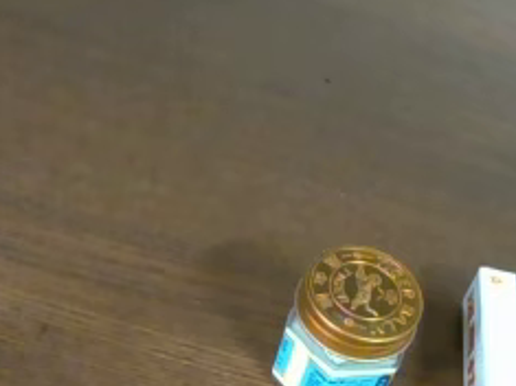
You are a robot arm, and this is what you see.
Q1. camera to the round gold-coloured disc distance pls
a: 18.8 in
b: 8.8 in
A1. b

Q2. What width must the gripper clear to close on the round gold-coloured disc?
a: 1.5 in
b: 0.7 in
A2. a

